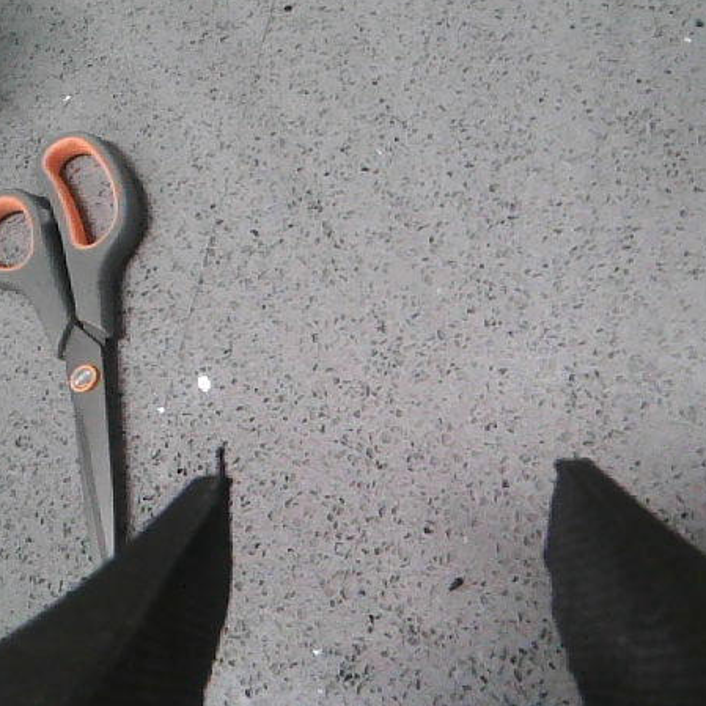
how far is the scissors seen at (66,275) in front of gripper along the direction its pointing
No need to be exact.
About 20 cm.
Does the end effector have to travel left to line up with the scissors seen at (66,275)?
Yes.
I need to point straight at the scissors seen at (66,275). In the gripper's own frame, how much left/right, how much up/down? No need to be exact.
Left by 13 cm, down by 2 cm.
